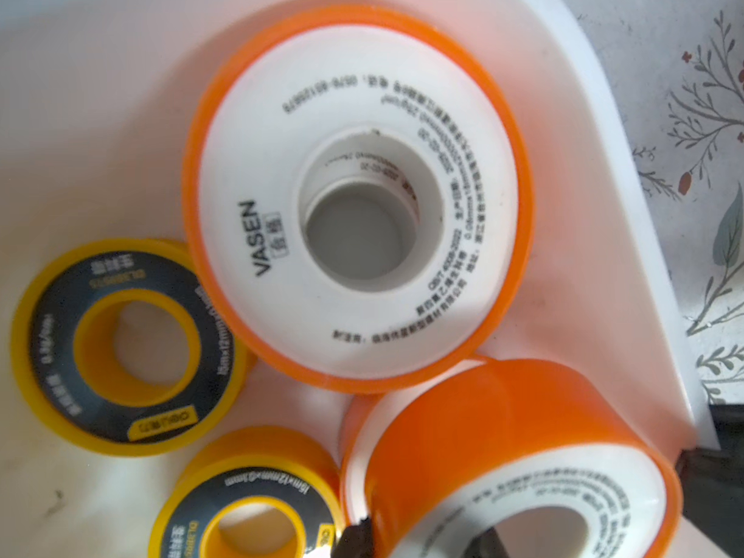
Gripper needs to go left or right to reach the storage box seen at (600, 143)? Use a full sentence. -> Compared with the jaws, the storage box seen at (600, 143) is off to the right.
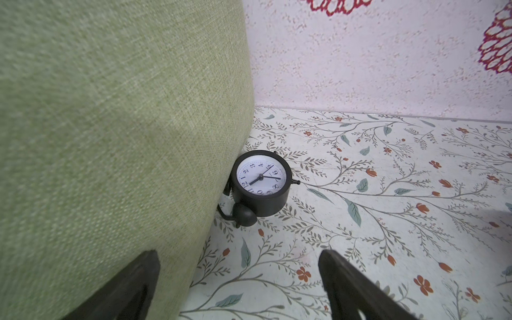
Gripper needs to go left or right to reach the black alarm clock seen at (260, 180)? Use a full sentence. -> Compared with the jaws, the black alarm clock seen at (260, 180) is off to the right.
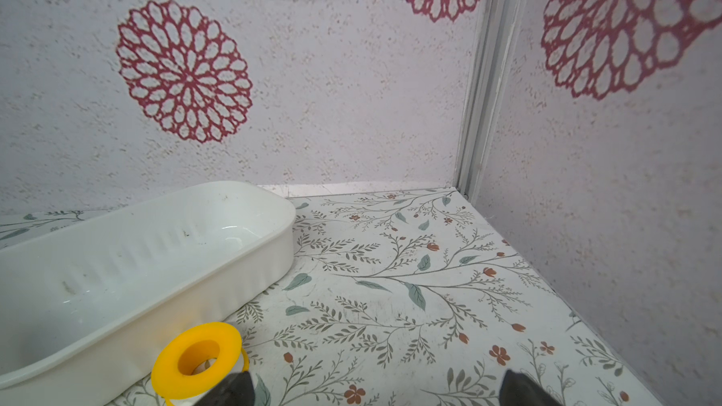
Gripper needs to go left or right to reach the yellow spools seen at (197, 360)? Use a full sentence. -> Compared with the jaws, the yellow spools seen at (197, 360) is off to the left.
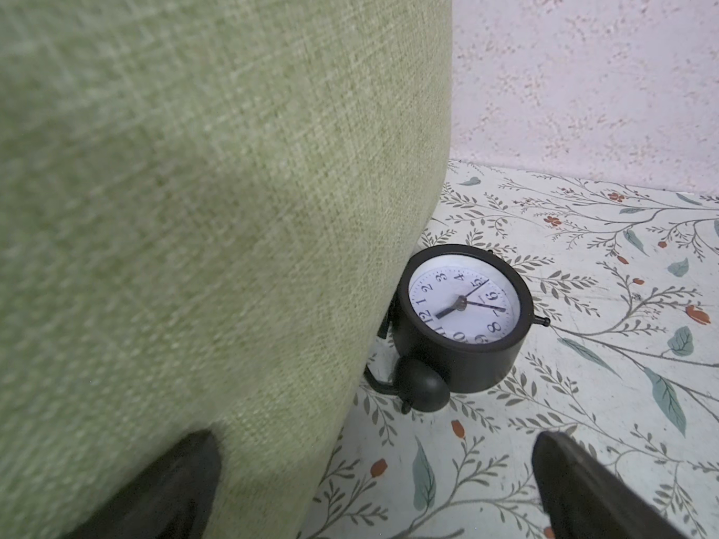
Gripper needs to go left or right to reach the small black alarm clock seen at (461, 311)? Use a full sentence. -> Compared with the jaws, the small black alarm clock seen at (461, 311) is off to the right.
